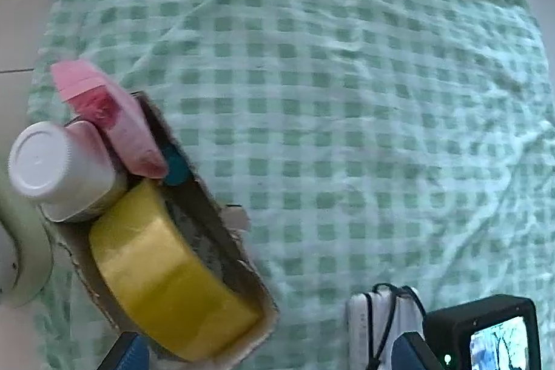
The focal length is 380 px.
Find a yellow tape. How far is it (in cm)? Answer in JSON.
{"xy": [148, 265], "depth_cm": 18.9}
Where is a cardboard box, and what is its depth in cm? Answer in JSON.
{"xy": [222, 224], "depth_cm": 22.4}
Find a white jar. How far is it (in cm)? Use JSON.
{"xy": [63, 169], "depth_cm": 16.5}
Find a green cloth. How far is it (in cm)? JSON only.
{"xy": [347, 70], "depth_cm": 34.1}
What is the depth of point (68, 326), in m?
0.300
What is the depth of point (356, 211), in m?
0.346
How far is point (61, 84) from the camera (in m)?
0.164
